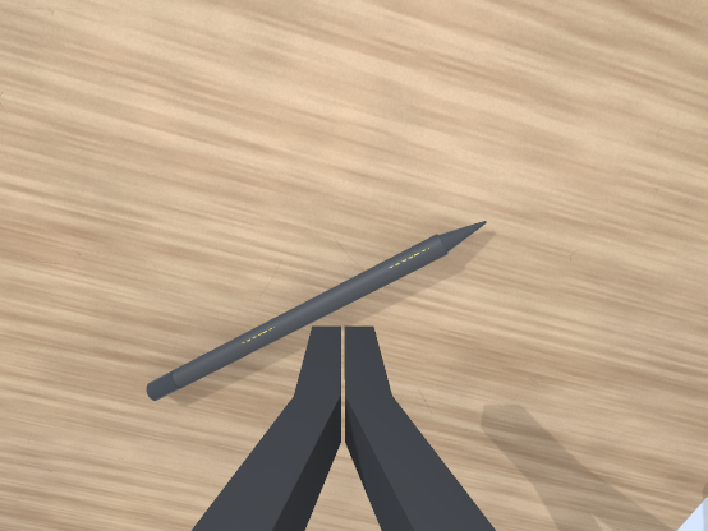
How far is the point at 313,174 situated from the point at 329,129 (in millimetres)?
16

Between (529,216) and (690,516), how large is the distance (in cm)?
18.7

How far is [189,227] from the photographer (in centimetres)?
15.1

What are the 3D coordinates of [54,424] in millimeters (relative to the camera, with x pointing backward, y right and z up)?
(-193, -134, -70)

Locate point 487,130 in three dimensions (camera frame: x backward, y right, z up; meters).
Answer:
(-0.136, 0.043, 0.044)

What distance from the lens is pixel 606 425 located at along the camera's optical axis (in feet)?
0.627

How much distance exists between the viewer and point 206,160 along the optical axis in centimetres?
14.1

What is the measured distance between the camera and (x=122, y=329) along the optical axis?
0.560ft

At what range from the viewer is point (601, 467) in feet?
0.664

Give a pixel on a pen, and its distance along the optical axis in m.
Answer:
(311, 310), 0.157 m

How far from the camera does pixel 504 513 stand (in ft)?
0.710

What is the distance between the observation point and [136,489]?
211 mm

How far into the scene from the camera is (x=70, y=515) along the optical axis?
219 mm

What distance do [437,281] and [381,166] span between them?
49mm

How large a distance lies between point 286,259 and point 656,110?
5.14 inches
